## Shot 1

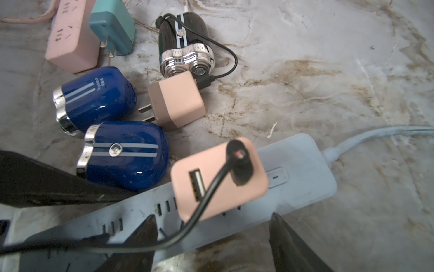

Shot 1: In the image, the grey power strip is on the right.
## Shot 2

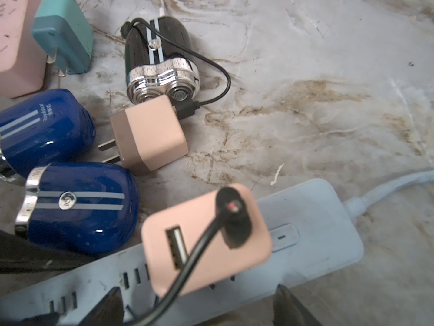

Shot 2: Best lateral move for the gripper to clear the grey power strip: left.
